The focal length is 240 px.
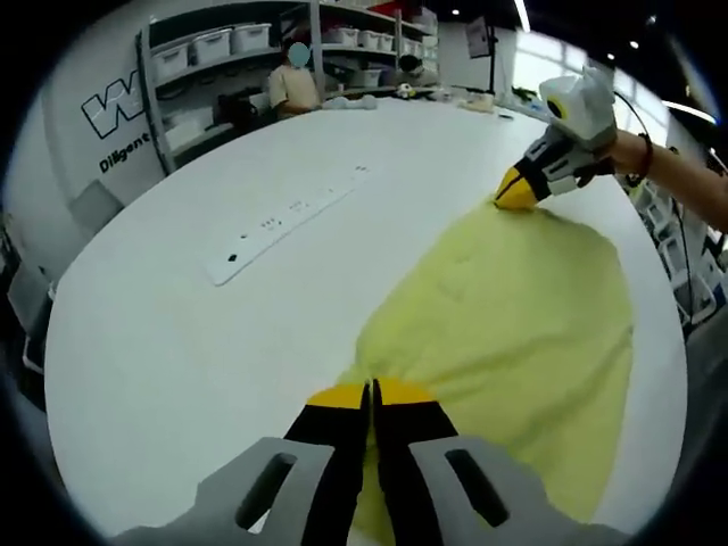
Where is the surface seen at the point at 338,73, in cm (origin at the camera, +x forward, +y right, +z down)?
(229.3, -39.6, -256.4)

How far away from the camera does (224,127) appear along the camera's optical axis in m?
1.30

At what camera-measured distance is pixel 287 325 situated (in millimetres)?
166

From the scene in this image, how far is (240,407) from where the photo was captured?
0.12m

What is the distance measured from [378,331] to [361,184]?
21.7 cm

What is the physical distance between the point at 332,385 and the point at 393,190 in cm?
23.8

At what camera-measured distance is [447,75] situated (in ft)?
10.55

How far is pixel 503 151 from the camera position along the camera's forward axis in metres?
0.43

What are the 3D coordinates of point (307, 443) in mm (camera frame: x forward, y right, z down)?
(60, -19, 53)

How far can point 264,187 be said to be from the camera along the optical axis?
0.32 metres

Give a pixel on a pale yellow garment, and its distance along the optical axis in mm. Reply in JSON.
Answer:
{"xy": [522, 308], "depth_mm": 145}

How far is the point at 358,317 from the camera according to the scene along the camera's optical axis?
0.17 metres

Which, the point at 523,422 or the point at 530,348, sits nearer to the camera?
the point at 523,422

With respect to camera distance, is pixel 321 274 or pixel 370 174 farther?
pixel 370 174

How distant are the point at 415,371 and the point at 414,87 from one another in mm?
1477

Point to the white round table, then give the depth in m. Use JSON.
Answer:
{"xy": [170, 342], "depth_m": 0.151}

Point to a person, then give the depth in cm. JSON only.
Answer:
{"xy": [298, 83], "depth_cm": 124.8}

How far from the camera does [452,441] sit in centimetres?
5.8

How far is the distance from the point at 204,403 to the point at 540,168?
0.37m

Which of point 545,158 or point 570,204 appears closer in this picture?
point 545,158
